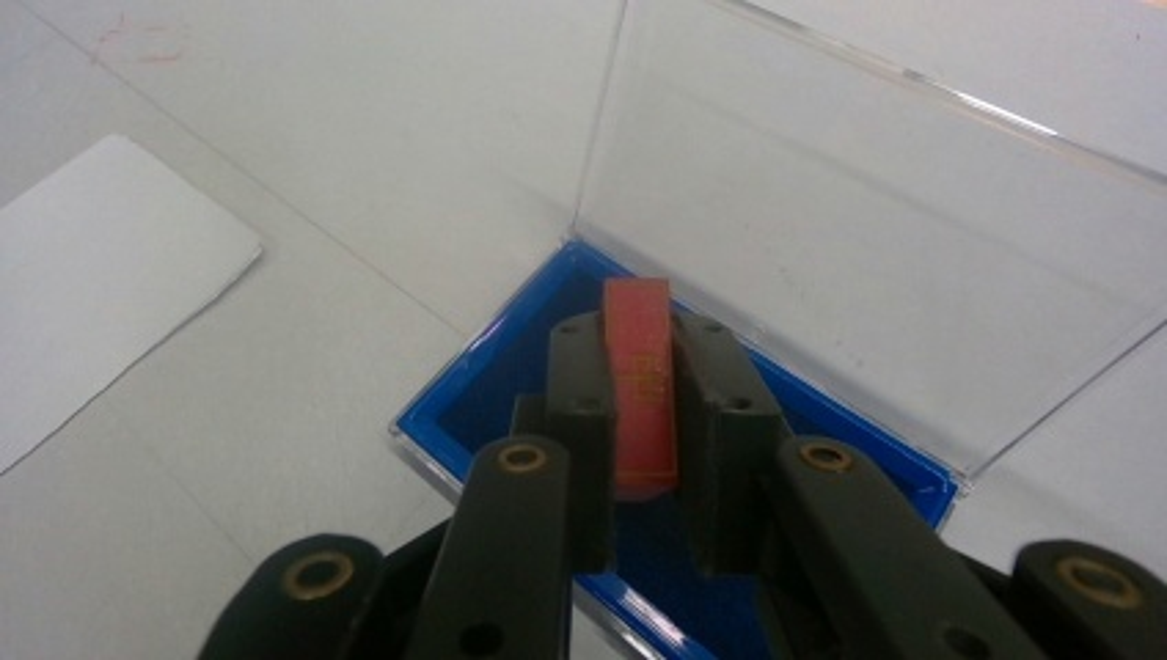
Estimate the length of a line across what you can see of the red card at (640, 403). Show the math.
True span ≈ 3.7 cm
Edges: (637, 278), (643, 498)
Span in pixels = sqrt((643 - 637)^2 + (498 - 278)^2) = 220 px
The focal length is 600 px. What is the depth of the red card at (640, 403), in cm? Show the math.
Depth = focal length * true span / span in pixels = 600 * 3.7 / 220 = 10.1 cm
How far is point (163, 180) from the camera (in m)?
0.24
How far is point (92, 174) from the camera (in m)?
0.25
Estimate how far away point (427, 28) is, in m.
0.28
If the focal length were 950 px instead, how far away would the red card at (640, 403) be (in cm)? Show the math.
Depth = focal length * true span / span in pixels = 950 * 3.7 / 220 = 16.0 cm
